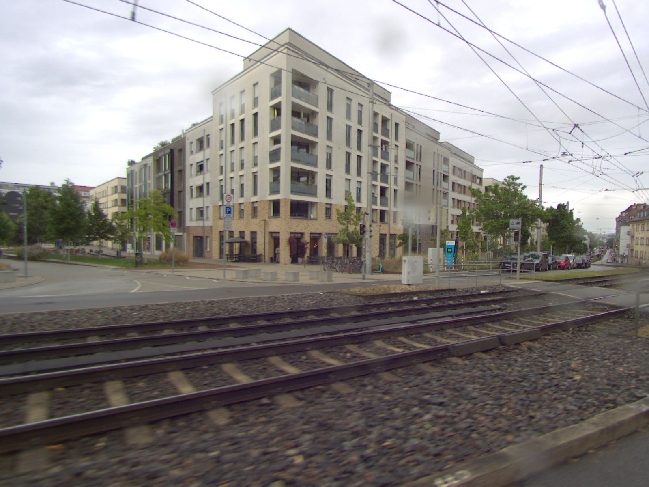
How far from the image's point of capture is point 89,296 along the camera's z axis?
460 inches

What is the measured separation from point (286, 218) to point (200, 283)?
2117cm

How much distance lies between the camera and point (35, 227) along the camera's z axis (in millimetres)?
54635

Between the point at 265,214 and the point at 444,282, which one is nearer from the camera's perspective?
the point at 444,282

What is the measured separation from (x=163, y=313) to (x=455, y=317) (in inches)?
246

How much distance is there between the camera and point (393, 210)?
54.9 meters

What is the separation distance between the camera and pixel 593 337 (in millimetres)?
6258

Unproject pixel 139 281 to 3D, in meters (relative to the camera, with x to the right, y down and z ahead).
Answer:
(-7.52, 1.48, 16.55)

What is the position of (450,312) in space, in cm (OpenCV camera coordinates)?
(289, 152, 905)

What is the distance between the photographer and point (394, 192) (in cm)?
5480

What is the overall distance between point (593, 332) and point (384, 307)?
5.01 meters

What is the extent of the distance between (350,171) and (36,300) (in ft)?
123

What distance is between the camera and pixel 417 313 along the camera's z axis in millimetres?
8501

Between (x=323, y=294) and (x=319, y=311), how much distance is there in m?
1.93

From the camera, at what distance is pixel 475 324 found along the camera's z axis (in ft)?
26.1

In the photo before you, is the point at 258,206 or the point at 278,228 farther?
the point at 258,206

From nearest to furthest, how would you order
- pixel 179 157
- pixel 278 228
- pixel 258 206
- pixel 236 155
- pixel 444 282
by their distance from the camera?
pixel 444 282, pixel 278 228, pixel 258 206, pixel 236 155, pixel 179 157

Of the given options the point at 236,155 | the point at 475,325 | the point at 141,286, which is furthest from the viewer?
the point at 236,155

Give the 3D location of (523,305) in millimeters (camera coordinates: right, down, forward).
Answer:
(5533, 1643, 10868)

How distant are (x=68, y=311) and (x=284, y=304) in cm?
482

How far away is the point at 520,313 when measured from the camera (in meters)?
9.33

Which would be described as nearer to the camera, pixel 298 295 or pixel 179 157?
pixel 298 295

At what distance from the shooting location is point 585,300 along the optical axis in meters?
11.0
